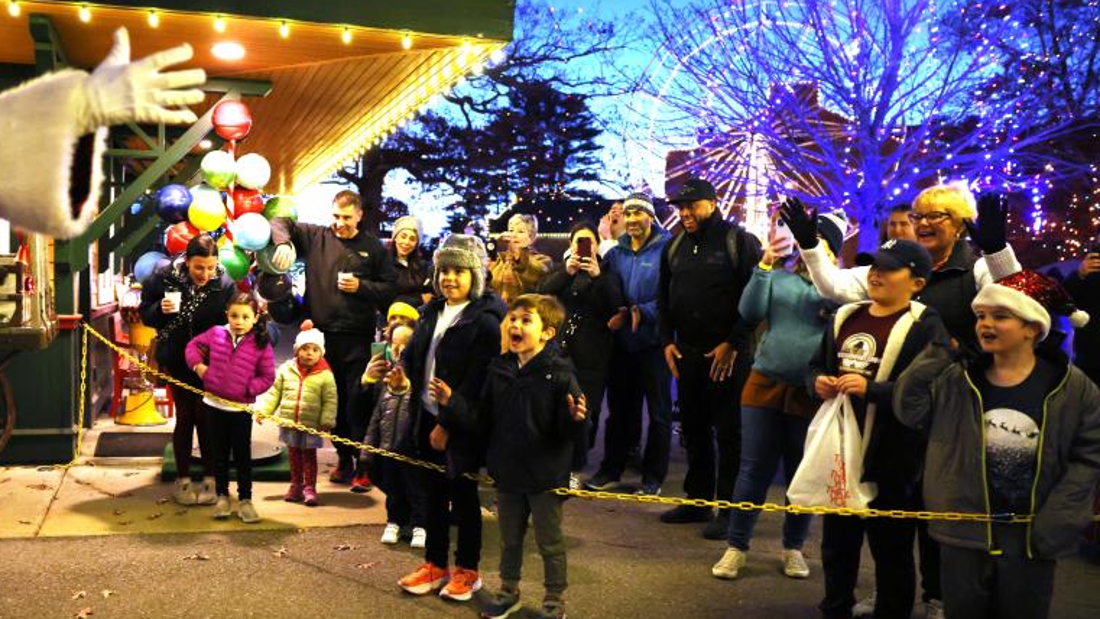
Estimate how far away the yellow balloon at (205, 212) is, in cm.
716.8
